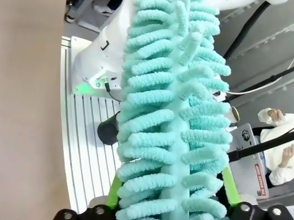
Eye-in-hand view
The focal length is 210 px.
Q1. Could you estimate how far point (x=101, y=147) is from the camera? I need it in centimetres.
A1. Approximately 66.0 centimetres.

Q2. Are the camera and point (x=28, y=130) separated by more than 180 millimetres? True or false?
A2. True.

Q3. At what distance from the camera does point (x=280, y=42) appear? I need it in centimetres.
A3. Approximately 192.9 centimetres.

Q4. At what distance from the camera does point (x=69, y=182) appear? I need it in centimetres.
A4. Approximately 52.7 centimetres.

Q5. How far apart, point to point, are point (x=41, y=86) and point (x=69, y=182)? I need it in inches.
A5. Approximately 10.8 inches.

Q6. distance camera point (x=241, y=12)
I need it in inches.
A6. Approximately 84.9 inches.

